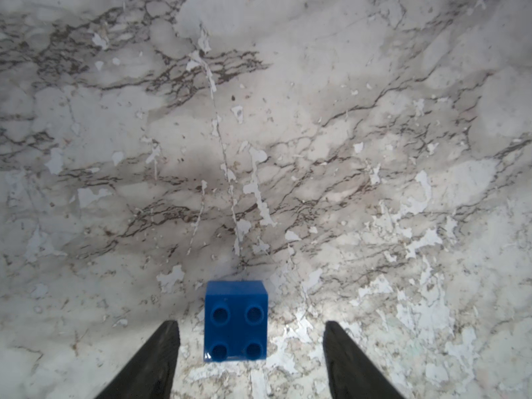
distance left right from fingers to the blue brick (meters)?
Answer:
left by 0.006
Along the gripper's axis, how far is the blue brick ahead of the jaws (meters)? Digits only.
Answer:
0.012
